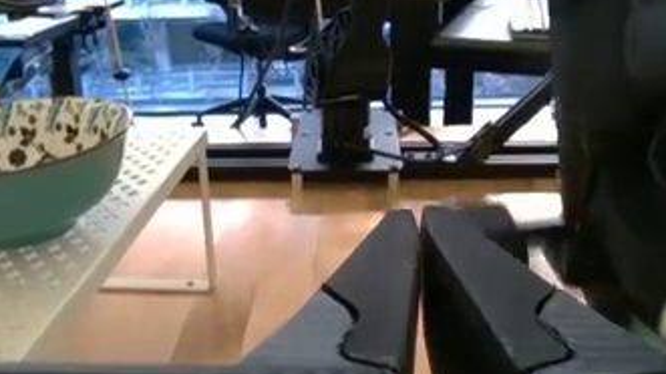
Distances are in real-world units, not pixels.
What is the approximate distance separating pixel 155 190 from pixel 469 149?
0.432 m

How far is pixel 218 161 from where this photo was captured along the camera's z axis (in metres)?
0.771

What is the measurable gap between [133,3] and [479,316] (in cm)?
335.3

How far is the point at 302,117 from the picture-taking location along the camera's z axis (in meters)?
0.837

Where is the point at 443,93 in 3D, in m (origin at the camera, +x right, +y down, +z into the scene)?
(0.209, -0.177, 1.210)

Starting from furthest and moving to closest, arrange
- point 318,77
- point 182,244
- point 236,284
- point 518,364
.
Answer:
point 318,77
point 182,244
point 236,284
point 518,364

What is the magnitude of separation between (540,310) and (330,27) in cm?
61.7

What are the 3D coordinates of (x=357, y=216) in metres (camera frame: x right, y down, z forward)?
(0.026, 0.029, 0.683)

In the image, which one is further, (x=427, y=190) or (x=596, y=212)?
(x=427, y=190)

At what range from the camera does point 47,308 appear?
0.297 m

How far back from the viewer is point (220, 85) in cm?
327.1

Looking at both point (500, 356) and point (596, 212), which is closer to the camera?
point (500, 356)

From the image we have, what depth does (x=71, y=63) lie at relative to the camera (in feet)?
7.175

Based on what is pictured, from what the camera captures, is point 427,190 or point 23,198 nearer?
point 23,198

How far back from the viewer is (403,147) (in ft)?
2.561

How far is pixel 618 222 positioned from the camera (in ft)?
0.986

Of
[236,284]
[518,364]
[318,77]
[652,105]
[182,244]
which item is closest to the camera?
[518,364]

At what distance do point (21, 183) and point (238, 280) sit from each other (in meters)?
0.297

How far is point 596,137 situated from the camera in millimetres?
304

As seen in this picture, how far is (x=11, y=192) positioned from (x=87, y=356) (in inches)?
9.04

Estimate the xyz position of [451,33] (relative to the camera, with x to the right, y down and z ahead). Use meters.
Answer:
(0.220, -0.285, 1.177)

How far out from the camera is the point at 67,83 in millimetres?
2209

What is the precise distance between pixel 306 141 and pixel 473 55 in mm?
492
